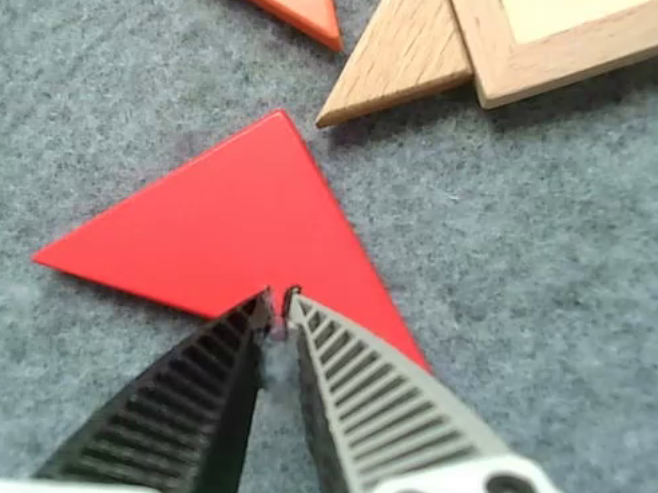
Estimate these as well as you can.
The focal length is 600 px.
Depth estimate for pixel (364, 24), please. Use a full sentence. From the lens, pixel (364, 24) is about 13.7 cm away.
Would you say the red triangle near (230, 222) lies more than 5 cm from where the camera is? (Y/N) Y.
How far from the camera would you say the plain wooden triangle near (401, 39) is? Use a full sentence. The z-distance from the camera to the plain wooden triangle near (401, 39) is 12.7 cm.
